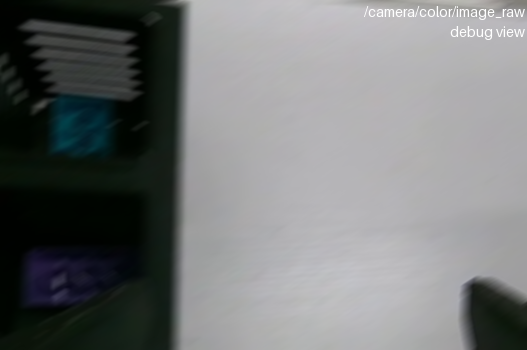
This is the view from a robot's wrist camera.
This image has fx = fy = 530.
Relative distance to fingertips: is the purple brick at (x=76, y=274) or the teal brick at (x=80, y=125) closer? purple brick
